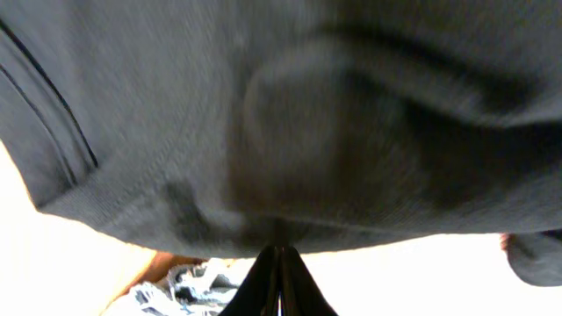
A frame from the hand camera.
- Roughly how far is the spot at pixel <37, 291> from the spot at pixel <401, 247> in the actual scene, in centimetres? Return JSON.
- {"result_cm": 24.4}
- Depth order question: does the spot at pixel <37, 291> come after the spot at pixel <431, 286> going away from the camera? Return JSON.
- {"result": true}
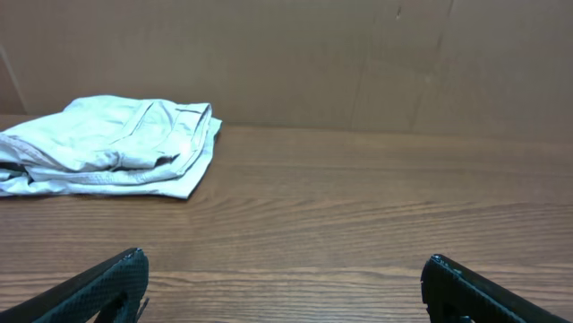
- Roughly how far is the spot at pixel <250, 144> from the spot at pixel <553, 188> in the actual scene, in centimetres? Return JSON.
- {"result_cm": 54.2}
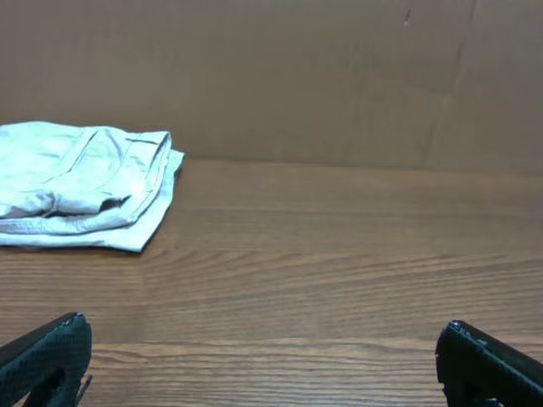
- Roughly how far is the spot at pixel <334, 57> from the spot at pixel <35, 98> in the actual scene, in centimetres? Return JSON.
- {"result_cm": 46.2}
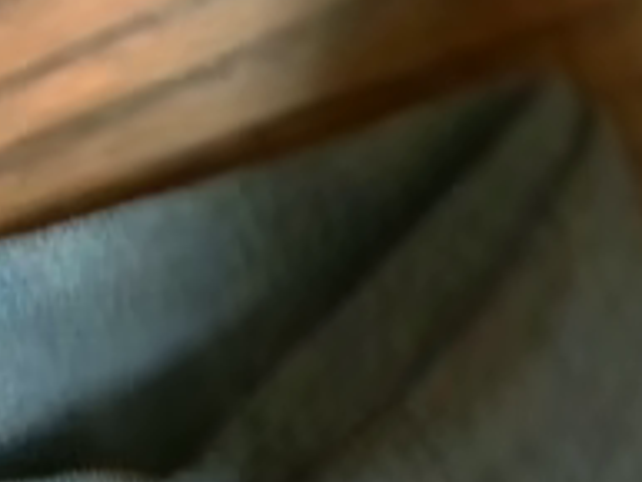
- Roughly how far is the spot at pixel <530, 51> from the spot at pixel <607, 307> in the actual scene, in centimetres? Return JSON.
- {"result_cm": 3.5}
